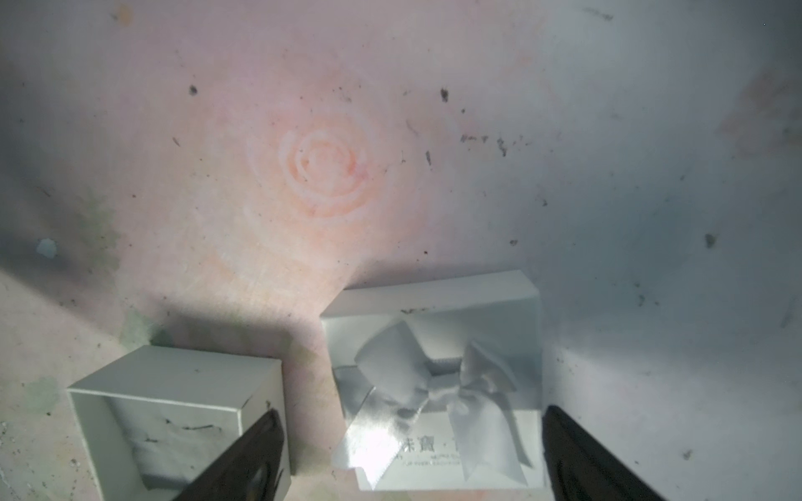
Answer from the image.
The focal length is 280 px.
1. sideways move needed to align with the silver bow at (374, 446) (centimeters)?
left 1.1
